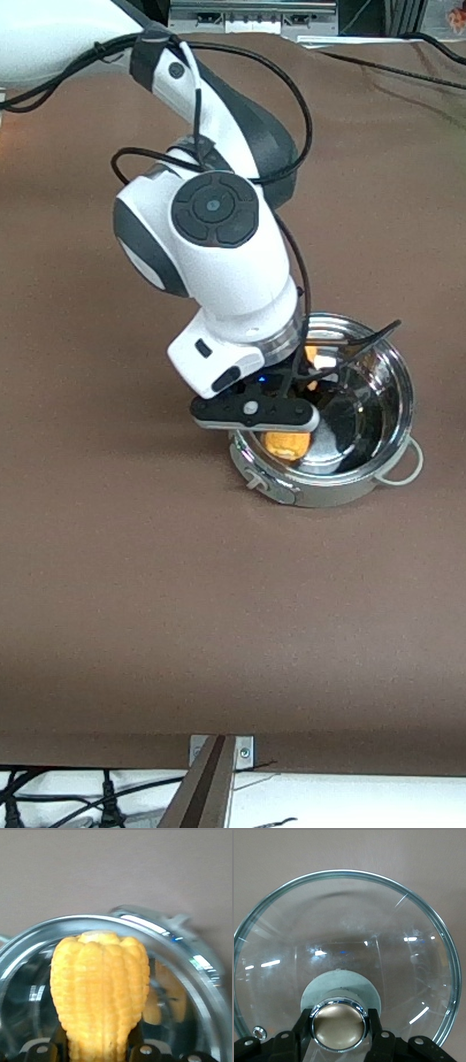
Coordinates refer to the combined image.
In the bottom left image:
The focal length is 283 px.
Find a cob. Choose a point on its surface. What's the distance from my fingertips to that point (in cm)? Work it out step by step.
Where the fingertips would meet: at (102, 1028), depth ≈ 16.4 cm
Cob: at (99, 1001), depth ≈ 12.4 cm
Forward = object depth - fingertip depth = 12.4 - 16.4 = -4.0 cm
Right of the fingertips ≈ 0.1 cm
Down from the fingertips ≈ -2.6 cm
Distance = √(forward² + right² + down²) = √((-4.0)² + 0.1² + (-2.6)²) = 4.8 cm
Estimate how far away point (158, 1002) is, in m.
0.287
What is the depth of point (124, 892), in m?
0.359
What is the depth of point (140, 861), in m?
0.354
